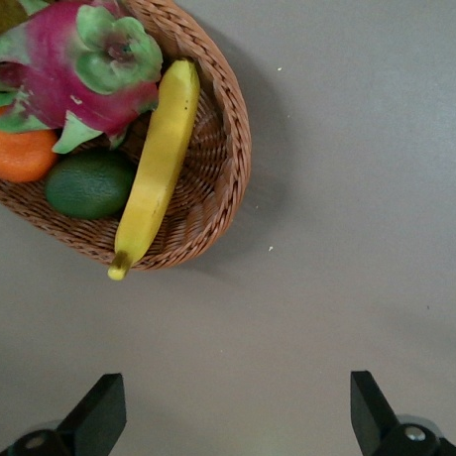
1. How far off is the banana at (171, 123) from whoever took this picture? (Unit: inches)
12.8
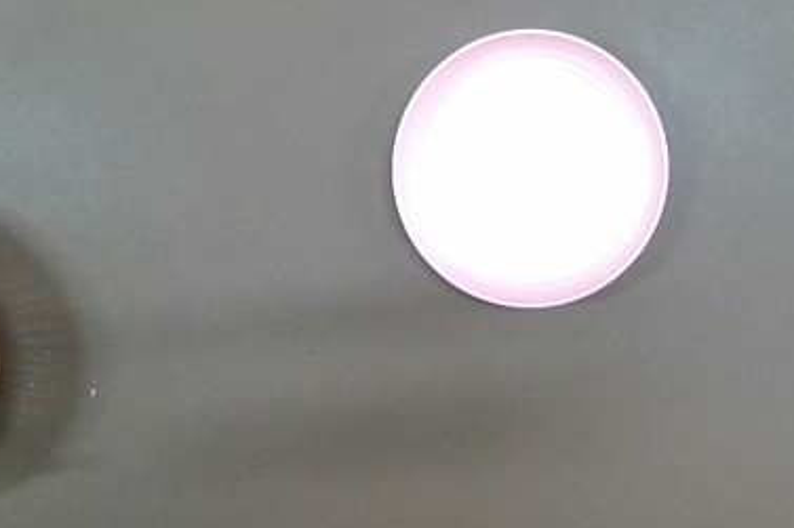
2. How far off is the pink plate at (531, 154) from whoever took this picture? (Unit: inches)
23.3
